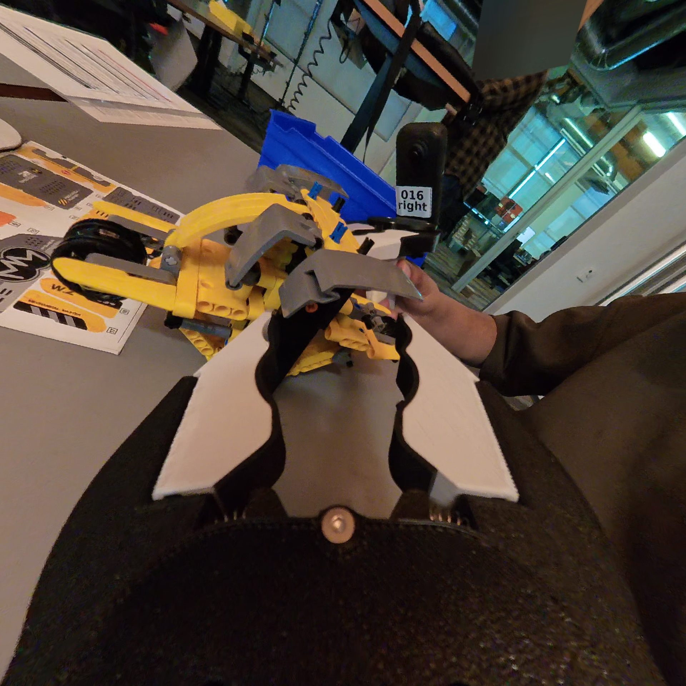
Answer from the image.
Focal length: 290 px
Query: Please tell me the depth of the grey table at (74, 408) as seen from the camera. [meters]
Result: About 0.138m from the camera.
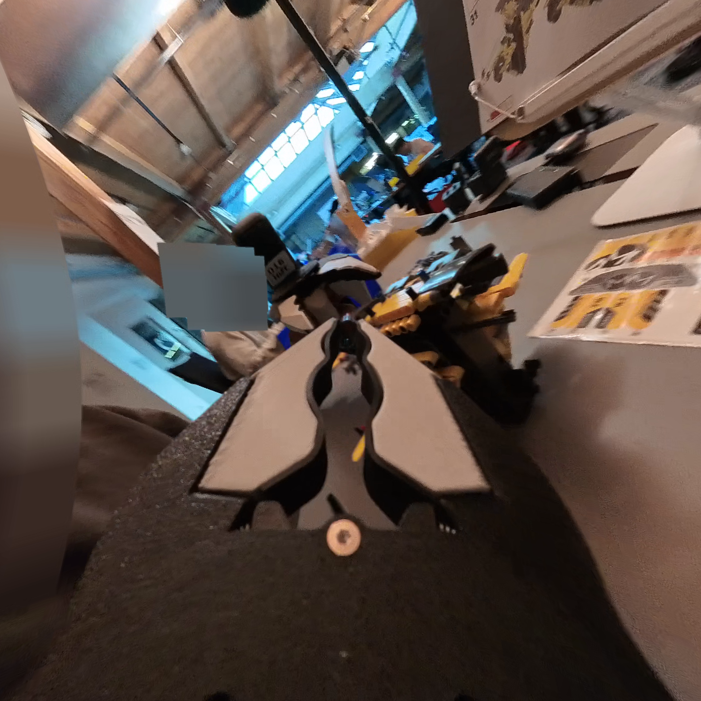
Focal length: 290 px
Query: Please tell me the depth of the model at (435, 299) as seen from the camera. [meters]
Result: About 0.166m from the camera.
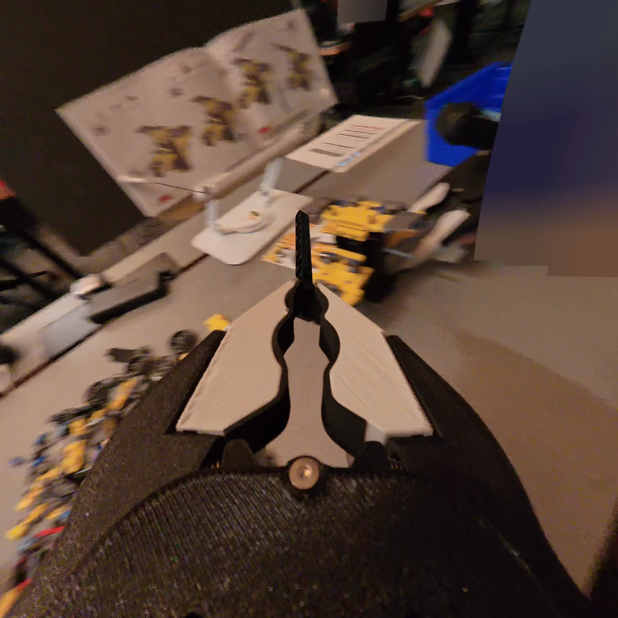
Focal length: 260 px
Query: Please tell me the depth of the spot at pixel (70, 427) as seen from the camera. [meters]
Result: About 0.326m from the camera.
